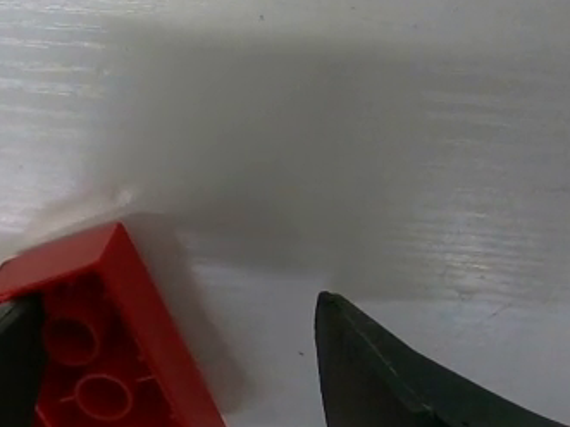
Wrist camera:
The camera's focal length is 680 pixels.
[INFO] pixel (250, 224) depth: 15.1 centimetres
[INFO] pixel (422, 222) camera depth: 15.0 centimetres
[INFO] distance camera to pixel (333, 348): 13.0 centimetres
